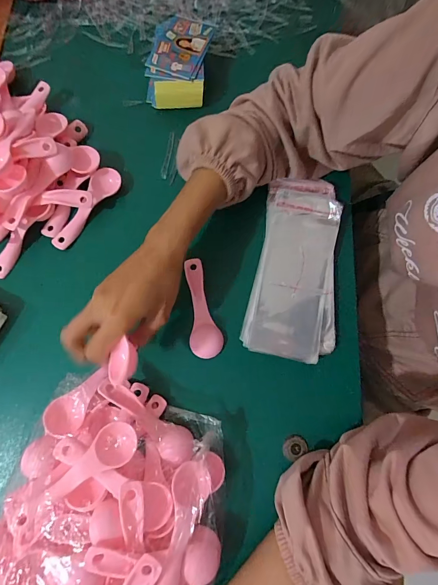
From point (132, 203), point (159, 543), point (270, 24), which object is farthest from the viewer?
point (270, 24)

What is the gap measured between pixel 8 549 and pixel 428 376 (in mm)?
477

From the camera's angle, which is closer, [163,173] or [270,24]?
[163,173]

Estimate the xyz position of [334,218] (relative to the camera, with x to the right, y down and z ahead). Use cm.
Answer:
(13.0, -8.3, 35.6)

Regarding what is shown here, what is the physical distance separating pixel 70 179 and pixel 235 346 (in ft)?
0.93

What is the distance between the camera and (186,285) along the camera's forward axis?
348mm

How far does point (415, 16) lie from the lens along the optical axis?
223mm

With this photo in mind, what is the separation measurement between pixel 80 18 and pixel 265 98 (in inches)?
13.86

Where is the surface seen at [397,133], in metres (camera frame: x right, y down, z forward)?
(0.166, -0.148, 0.295)

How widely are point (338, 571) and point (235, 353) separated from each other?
200 millimetres

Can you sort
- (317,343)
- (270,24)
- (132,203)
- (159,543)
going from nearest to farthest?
(159,543)
(317,343)
(132,203)
(270,24)

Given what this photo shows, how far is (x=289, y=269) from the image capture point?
0.35 m

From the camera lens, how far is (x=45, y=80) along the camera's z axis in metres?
0.41

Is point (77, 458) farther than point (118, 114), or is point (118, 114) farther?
point (118, 114)

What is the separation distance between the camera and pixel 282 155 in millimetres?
339

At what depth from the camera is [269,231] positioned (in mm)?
361

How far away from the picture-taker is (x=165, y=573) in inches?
9.92

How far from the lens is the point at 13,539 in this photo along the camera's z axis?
0.25 m

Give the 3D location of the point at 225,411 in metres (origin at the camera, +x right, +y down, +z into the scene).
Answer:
(0.007, 0.125, 0.333)

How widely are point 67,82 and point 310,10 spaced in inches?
13.63

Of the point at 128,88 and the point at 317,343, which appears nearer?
the point at 317,343

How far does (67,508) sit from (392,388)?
417 millimetres

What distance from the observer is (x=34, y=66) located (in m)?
0.43
